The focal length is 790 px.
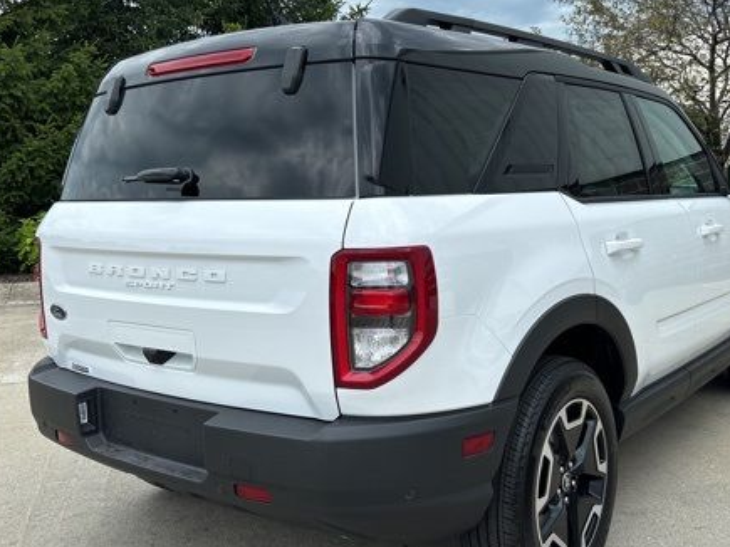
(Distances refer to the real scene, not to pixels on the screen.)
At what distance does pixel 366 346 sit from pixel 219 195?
0.69 meters

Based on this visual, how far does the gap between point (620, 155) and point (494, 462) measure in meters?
1.52

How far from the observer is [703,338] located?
3.66 m

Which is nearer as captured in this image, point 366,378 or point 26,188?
point 366,378

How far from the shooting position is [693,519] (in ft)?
10.4

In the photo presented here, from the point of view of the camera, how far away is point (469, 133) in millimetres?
2389

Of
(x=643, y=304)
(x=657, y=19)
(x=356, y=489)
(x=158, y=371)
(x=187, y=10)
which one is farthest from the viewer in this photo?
(x=657, y=19)

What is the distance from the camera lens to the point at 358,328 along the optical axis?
2.08 m

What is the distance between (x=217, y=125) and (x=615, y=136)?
1.64 meters

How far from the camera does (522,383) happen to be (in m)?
2.31

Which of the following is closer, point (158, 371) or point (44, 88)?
point (158, 371)

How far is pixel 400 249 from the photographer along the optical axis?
2036 mm

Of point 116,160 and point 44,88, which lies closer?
point 116,160

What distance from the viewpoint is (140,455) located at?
256 centimetres

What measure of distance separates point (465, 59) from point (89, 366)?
1654mm

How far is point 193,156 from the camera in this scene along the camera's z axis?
2.51m

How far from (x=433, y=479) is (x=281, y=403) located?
471 millimetres

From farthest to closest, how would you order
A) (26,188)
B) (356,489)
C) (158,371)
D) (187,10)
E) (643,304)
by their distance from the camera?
(187,10)
(26,188)
(643,304)
(158,371)
(356,489)

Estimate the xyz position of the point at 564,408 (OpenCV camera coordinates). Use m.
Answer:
(0.64, 0.43, 2.52)

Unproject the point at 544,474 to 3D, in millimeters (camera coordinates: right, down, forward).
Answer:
(567, 631, 2484)

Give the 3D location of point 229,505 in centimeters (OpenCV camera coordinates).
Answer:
(-40, 68, 237)

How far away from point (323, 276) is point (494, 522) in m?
0.91

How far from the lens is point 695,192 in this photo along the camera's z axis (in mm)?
3735
